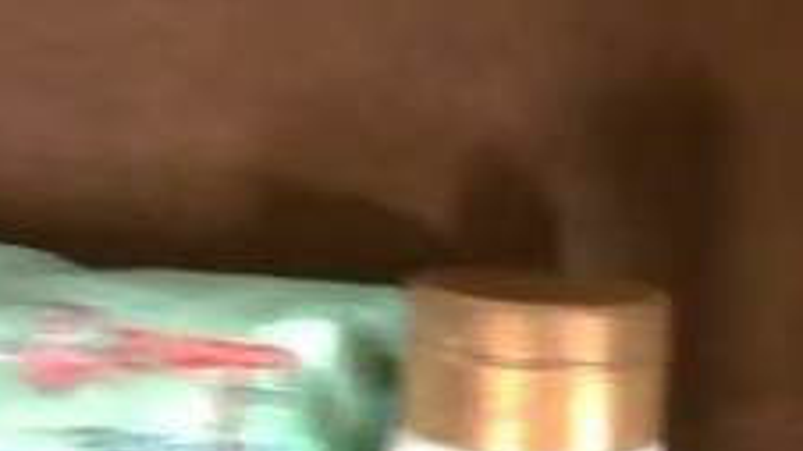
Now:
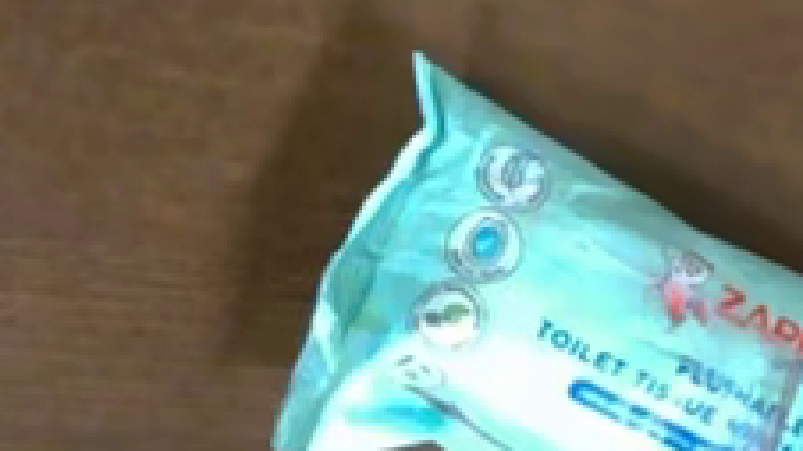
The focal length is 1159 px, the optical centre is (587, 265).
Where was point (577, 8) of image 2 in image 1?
out of view
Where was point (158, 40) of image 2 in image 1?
out of view
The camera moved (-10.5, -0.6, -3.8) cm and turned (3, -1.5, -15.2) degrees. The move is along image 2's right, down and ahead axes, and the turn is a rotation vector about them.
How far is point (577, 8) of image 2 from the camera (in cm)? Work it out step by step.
Same point in image 1: out of view, so can't triangulate
Depth ≈ 24.6 cm
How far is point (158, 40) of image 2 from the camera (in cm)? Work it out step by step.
Same point in image 1: out of view, so can't triangulate
Depth ≈ 23.0 cm
